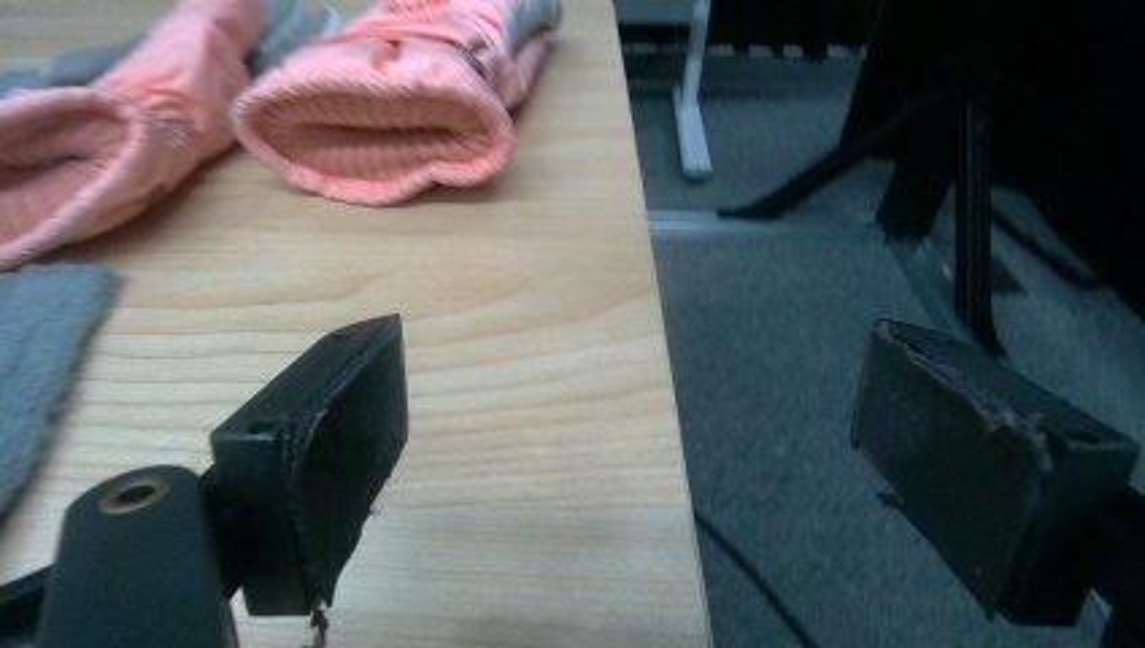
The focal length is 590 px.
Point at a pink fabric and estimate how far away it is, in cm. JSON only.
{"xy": [376, 120], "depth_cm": 20.6}
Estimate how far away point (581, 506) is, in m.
0.137
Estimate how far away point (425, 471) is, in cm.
14.3
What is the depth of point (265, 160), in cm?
22.1
